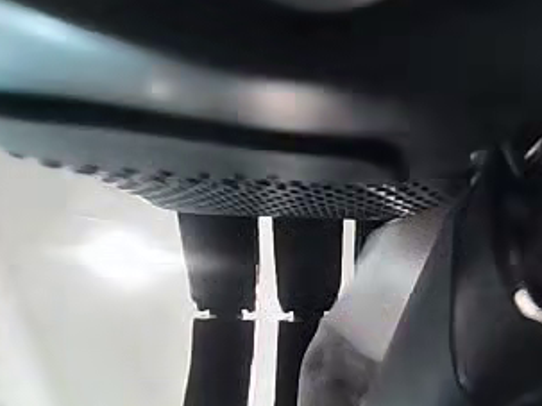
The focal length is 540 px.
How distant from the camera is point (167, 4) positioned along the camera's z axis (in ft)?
0.181

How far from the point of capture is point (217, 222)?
0.426 feet

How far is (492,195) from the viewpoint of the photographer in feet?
0.194

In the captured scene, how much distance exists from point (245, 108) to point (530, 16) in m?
0.029

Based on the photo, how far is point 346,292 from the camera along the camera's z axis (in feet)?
0.390

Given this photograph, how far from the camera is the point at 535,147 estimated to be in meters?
0.057

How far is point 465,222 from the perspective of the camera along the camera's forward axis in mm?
61

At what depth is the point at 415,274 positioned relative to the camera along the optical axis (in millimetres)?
99

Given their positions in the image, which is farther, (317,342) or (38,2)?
(317,342)

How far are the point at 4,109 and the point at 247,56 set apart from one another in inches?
1.08

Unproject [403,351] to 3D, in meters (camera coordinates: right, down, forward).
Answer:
(0.017, 0.019, 0.067)

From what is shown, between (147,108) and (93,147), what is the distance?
1.2 cm

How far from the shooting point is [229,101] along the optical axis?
2.41 inches

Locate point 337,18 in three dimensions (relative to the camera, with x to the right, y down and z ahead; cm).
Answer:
(0.6, -1.6, 5.4)

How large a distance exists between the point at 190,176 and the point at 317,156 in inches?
0.91

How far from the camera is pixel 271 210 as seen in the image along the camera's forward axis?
97mm

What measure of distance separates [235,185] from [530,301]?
46 millimetres

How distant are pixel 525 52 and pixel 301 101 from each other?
0.073 ft

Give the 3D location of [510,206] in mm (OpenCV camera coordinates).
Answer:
(26, 0, 57)

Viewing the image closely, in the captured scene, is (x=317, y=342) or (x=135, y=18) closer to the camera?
(x=135, y=18)
